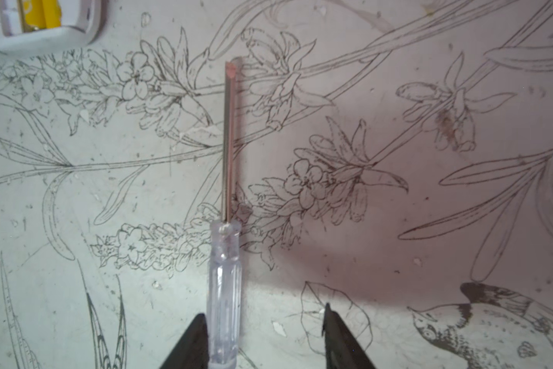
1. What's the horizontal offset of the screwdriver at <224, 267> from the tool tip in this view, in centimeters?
2cm to the left.
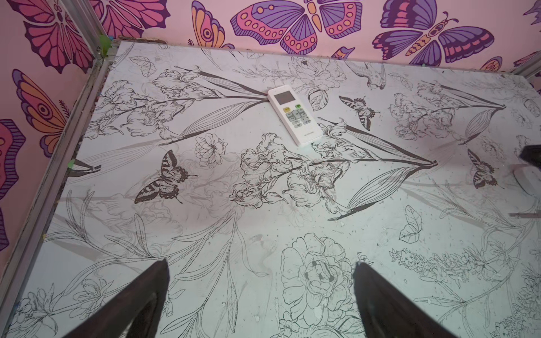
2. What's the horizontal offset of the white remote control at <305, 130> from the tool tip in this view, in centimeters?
9cm to the right.
